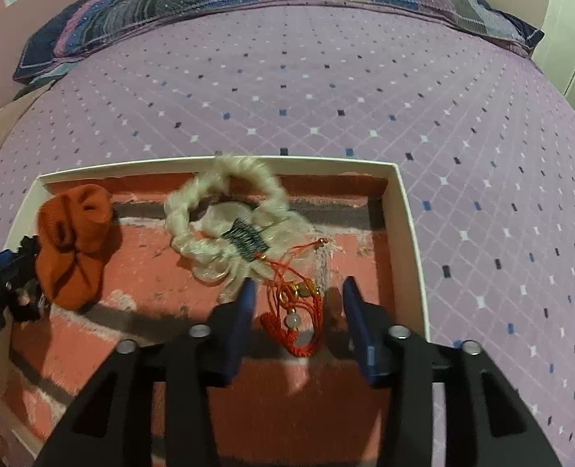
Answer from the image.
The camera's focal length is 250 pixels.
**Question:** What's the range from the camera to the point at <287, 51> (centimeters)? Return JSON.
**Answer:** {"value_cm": 29.3}

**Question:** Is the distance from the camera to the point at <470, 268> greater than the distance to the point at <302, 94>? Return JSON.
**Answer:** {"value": false}

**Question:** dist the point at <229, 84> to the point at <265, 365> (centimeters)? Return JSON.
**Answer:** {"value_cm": 27.6}

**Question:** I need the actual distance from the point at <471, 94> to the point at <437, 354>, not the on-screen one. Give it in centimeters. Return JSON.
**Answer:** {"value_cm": 37.6}

